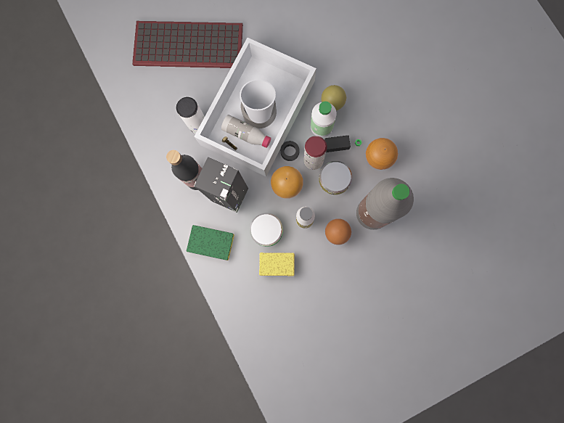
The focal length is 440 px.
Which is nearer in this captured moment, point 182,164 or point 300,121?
point 182,164

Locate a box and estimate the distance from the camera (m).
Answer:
(221, 184), 0.951 m

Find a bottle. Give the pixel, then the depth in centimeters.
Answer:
(244,131), 113.5 centimeters

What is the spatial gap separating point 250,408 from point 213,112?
3.770 ft

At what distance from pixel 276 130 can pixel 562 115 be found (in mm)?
770

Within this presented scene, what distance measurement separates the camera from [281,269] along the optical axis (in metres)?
1.098

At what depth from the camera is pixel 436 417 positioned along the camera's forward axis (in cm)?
164.7

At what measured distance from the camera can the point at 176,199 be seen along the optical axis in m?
1.164

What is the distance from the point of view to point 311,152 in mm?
1034

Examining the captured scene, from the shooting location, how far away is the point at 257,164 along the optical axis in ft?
3.590

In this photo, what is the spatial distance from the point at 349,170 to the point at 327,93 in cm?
20.9

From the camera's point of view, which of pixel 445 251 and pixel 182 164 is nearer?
pixel 182 164

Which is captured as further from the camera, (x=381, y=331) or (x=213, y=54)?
(x=213, y=54)

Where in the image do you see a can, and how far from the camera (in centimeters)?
[314,152], 103.3 centimeters

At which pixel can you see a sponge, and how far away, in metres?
[210,242], 1.122 metres

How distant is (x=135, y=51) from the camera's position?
1.212m

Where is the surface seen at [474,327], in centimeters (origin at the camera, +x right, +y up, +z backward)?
(48.4, -29.2, -109.6)

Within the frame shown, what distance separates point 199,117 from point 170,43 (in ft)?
0.905

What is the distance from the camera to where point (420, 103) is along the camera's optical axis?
1181 mm

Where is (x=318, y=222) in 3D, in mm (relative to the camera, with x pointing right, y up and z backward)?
(95, -29, -1145)

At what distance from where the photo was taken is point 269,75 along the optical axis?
1202 mm
